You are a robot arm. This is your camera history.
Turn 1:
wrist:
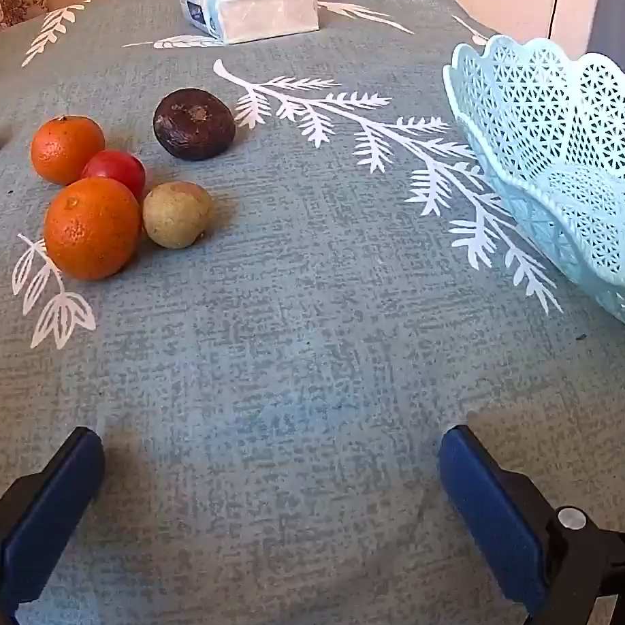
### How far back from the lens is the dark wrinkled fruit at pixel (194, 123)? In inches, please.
7.2

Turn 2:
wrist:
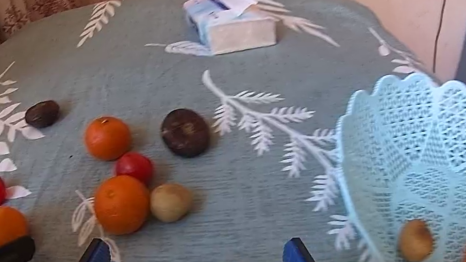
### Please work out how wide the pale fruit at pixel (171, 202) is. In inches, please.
1.2

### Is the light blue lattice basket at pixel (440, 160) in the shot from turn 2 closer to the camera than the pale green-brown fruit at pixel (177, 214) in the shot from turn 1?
No.

